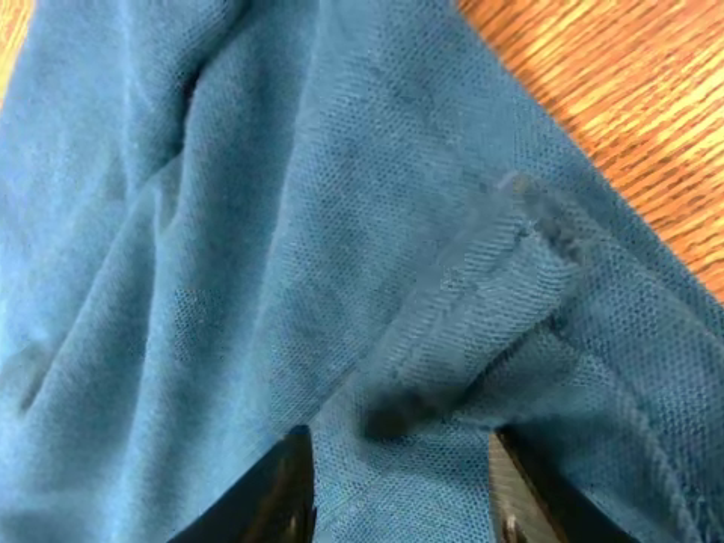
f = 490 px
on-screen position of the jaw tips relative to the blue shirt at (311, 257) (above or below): below
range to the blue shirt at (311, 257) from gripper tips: 5 cm
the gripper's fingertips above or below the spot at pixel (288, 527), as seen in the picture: above
